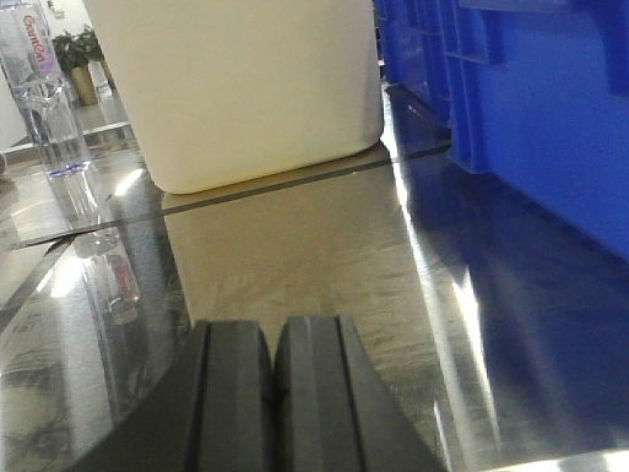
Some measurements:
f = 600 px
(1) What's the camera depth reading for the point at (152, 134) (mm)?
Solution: Depth: 509 millimetres.
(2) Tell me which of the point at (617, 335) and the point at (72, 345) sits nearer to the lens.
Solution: The point at (617, 335) is closest.
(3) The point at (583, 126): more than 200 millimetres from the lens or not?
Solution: yes
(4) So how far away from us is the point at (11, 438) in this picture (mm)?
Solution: The depth is 254 millimetres.
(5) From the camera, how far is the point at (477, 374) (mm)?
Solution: 242 millimetres or so.
